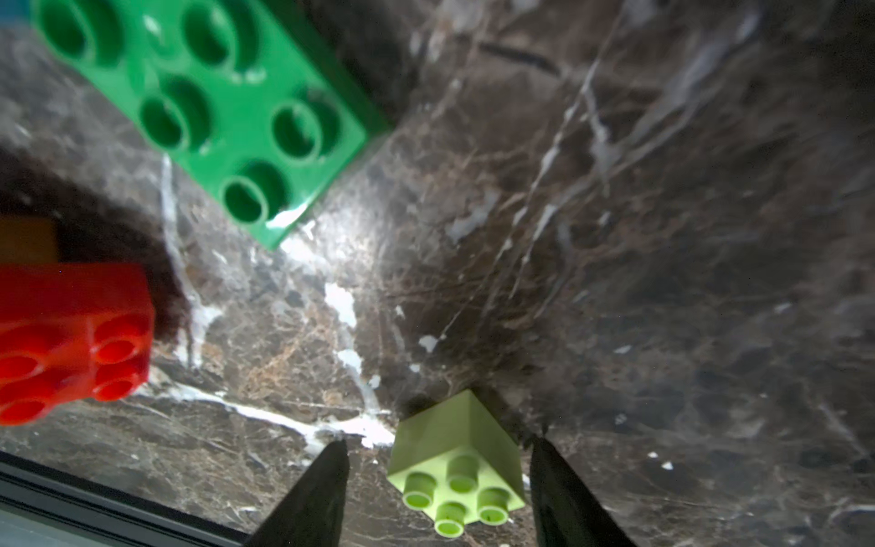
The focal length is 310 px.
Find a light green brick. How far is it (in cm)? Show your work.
Pixel: (455, 454)
Edge pixels: (410, 508), (503, 429)
Apparent size = √((503 - 410)² + (508 - 429)²) = 122 px
Actual size ≈ 3.7 cm
Distance from the camera = focal length × actual size / apparent size = 310 × 3.7 / 122 = 9.4 cm
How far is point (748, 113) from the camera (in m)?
0.061
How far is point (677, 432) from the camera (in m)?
0.101
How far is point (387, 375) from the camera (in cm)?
10.3
